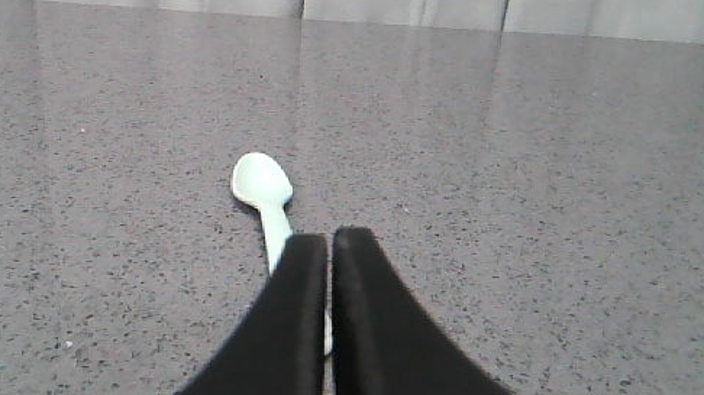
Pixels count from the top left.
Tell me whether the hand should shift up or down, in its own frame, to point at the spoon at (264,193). down
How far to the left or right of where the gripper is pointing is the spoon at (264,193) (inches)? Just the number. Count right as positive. -1.1
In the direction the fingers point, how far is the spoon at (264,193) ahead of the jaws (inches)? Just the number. 9.1
